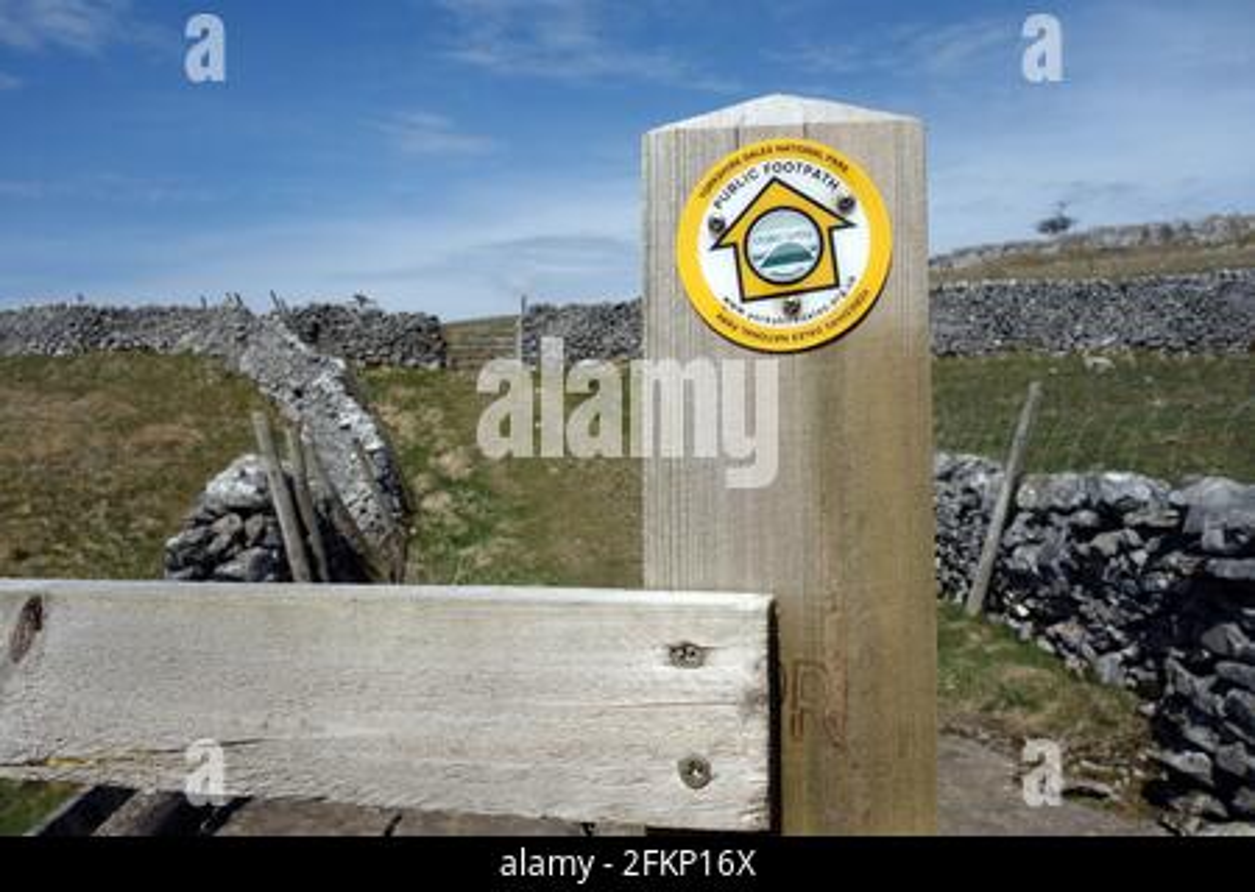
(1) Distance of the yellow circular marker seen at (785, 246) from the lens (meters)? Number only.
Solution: 0.541
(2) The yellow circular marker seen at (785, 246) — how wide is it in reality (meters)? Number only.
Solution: 0.076
